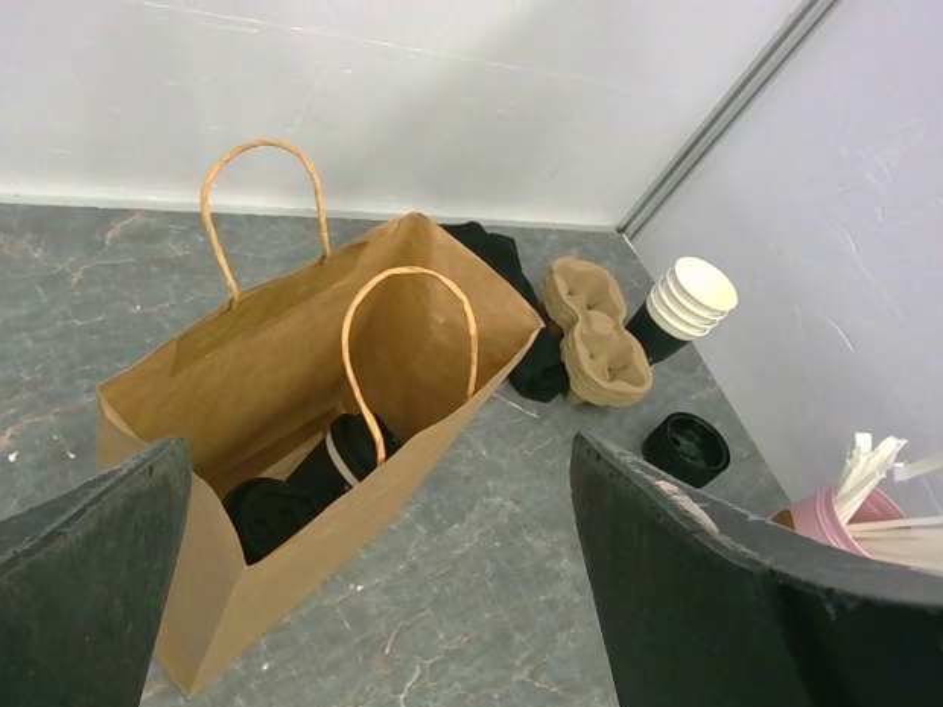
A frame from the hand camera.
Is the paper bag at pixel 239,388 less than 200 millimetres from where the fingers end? No
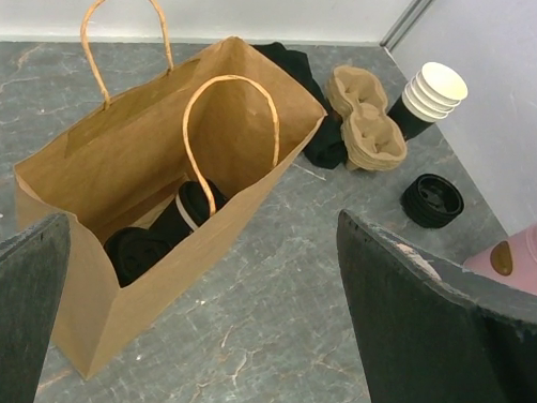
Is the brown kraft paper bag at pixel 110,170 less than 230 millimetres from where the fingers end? No
